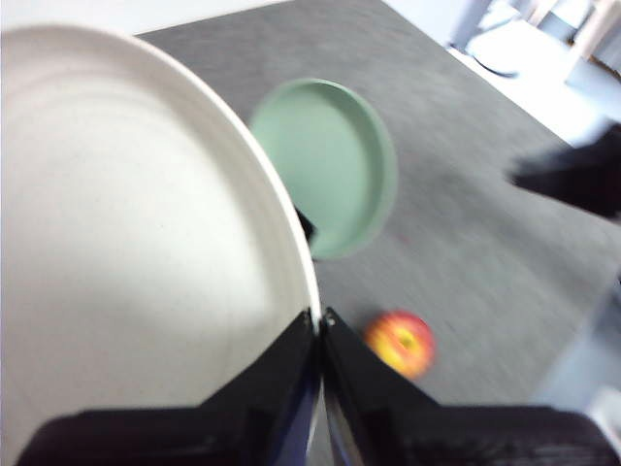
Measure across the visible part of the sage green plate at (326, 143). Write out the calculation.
True span: about 19.3 cm
Edges: (294, 81), (371, 238)
Span in pixels = sqrt((371 - 294)^2 + (238 - 81)^2) = 175 px
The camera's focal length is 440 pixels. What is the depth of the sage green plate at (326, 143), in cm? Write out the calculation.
Distance = focal length * true span / span in pixels = 440 * 19.3 / 175 = 48.5 cm
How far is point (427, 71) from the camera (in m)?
0.88
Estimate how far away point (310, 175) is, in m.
0.52
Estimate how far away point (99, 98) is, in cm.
15.7
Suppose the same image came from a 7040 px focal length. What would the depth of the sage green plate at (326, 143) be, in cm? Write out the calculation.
Distance = focal length * true span / span in pixels = 7040 * 19.3 / 175 = 776.4 cm
